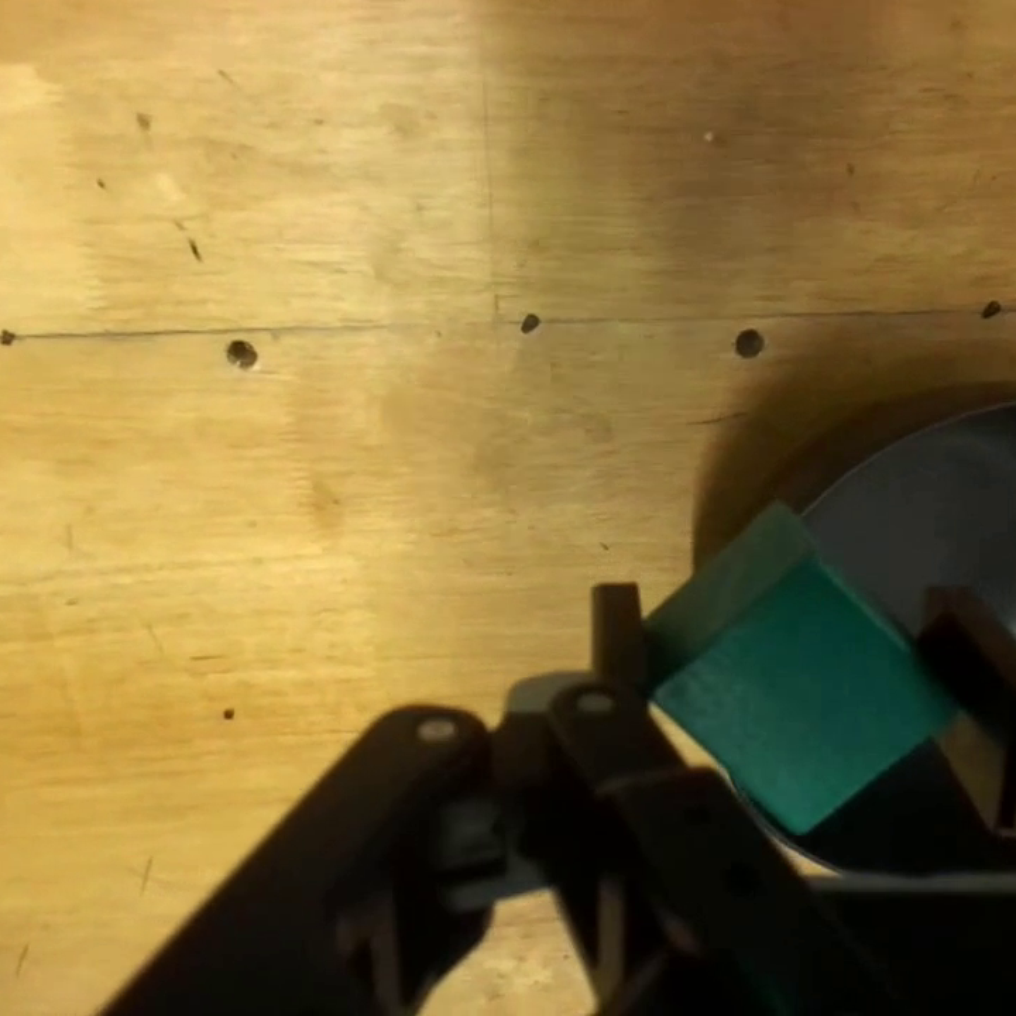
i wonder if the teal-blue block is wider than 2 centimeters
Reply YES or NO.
YES

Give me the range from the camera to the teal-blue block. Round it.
15 centimeters

